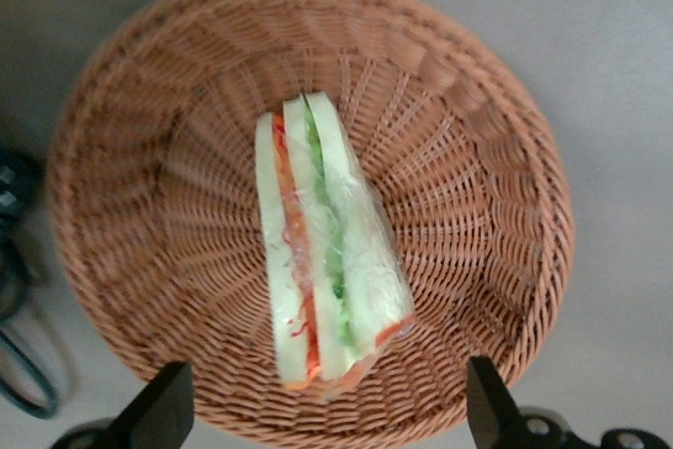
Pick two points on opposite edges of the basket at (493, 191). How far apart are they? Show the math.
Actual size ≈ 28.6 cm
Edges: (91, 63), (534, 358)
Size in pixels = √((534 - 91)² + (358 - 63)²) = 532 px
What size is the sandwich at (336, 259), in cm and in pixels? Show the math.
Actual size ≈ 15.3 cm
Edges: (318, 92), (350, 385)
Size in pixels = √((350 - 318)² + (385 - 92)²) = 295 px
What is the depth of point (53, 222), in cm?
26.9
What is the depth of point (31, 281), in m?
0.35
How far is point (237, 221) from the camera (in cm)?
30.6
